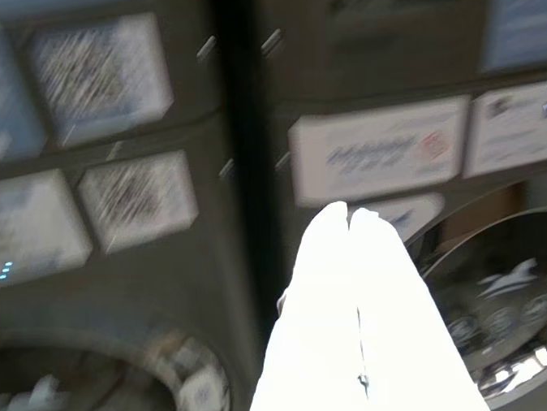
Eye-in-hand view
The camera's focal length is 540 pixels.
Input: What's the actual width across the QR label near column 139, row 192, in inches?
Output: around 4.4 inches
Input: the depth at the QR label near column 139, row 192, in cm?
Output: around 56.7 centimeters
